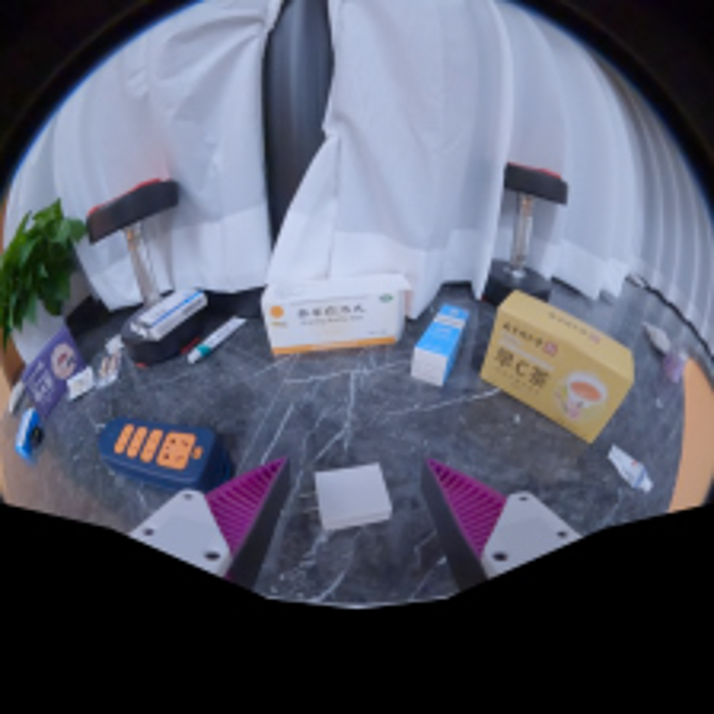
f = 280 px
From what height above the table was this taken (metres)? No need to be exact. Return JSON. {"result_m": 0.22}
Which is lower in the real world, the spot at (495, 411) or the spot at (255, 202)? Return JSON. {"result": "spot at (495, 411)"}
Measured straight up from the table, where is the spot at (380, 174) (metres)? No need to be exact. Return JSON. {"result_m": 0.22}
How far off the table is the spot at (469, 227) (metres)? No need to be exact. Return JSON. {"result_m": 0.14}
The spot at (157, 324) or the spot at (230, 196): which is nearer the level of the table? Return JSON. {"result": "spot at (157, 324)"}
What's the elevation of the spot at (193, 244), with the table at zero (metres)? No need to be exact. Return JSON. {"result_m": 0.14}
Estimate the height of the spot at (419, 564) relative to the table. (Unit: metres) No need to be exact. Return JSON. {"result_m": 0.00}
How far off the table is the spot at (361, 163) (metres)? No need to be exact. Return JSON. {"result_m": 0.23}
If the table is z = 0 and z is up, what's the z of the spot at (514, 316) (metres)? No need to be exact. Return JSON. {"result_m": 0.10}
